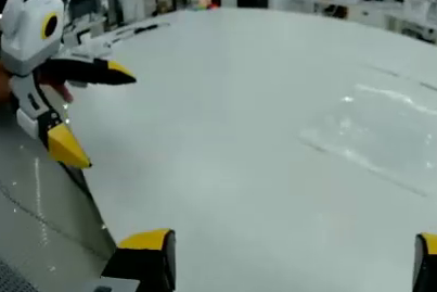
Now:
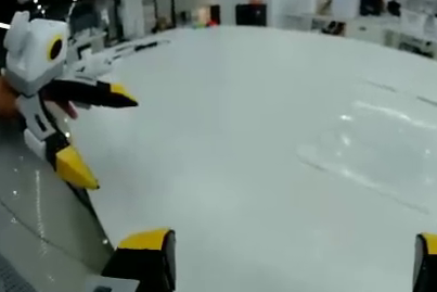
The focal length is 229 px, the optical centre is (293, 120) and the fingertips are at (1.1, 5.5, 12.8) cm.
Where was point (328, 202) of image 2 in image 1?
[329, 185]
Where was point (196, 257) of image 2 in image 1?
[197, 243]
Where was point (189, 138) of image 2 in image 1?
[188, 118]
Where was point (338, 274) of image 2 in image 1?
[340, 263]
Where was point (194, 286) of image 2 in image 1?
[195, 273]
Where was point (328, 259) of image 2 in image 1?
[329, 247]
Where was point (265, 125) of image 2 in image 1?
[266, 106]
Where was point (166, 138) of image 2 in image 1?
[164, 118]
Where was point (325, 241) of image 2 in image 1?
[327, 227]
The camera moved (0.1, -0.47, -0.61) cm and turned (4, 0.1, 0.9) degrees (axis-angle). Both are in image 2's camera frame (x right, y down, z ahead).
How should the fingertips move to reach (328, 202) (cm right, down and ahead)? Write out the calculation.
Same point in image 1: (329, 185)
Lens distortion: small
Without the rotation = (329, 185) rotated by (-4, -0.1, -0.9) degrees = (331, 202)
Disparity in x = 331 - 328 = 3 px, too small to triangulate
Depth ≈ 22.9 cm
Right of the camera ≈ 3.7 cm
Down from the camera ≈ 8.6 cm
Offset = (right, down, depth) - fingertips = (3.7, 8.6, 22.9) - (1.1, 5.5, 12.8) = (2.6, 3.1, 10.1) cm
Between the fingers? no
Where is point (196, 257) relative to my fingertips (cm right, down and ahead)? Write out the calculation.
Same point in image 1: (197, 243)
Lens distortion: too large to triangulate
Depth ≈ 16.1 cm
Right of the camera ≈ -8.4 cm
Down from the camera ≈ 12.0 cm
Offset = (right, down, depth) - fingertips = (-8.4, 12.0, 16.1) - (1.1, 5.5, 12.8) = (-9.5, 6.5, 3.3) cm
Between the fingers? no
